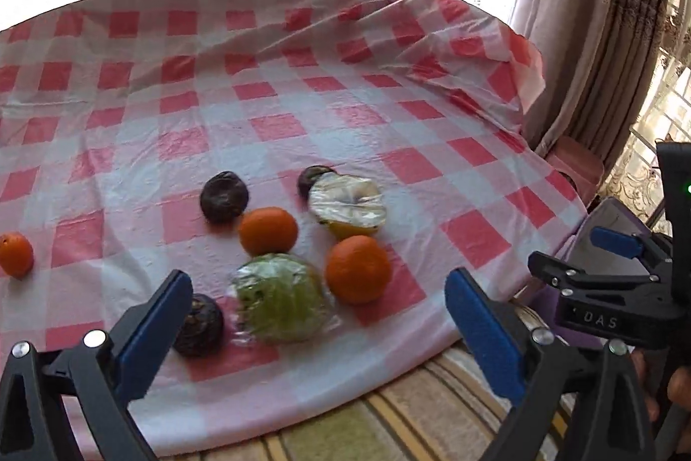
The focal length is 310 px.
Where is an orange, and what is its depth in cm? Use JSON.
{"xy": [359, 267], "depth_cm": 18.2}
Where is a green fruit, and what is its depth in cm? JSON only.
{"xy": [280, 291], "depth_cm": 16.5}
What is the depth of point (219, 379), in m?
0.150
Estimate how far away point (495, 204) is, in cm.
29.3
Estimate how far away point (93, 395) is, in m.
0.042
